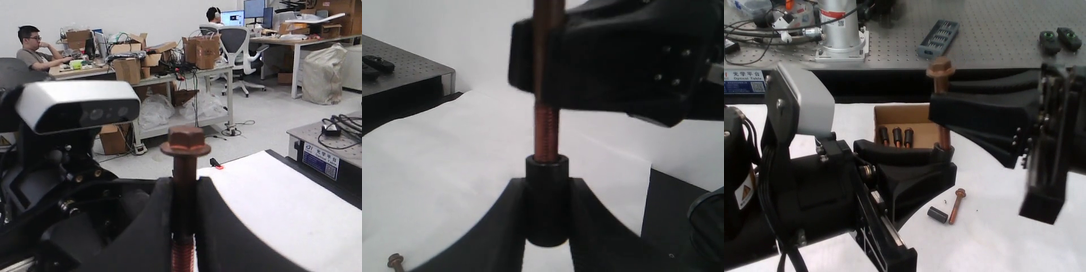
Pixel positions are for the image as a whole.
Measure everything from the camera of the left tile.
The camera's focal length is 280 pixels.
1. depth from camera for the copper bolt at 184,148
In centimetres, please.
approximately 10.3 centimetres
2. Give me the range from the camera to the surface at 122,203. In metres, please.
approximately 0.164 metres
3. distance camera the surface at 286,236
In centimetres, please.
approximately 53.8 centimetres
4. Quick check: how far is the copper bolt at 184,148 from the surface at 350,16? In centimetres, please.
approximately 431.1 centimetres
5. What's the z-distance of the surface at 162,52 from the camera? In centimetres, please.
approximately 243.7 centimetres
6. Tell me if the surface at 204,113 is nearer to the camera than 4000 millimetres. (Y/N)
Y
